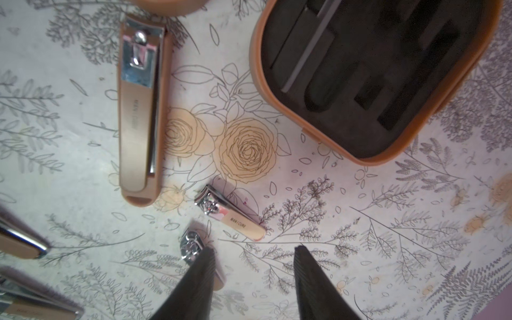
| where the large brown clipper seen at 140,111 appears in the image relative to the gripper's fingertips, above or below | above |
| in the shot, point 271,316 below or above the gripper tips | below |
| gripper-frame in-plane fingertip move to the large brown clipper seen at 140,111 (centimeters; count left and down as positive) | [+5.3, -6.9] |
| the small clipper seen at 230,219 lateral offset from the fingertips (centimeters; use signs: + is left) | +1.5 |
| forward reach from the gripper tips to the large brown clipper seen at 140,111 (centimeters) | 2.0 |
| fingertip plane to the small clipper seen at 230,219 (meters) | 0.024 |
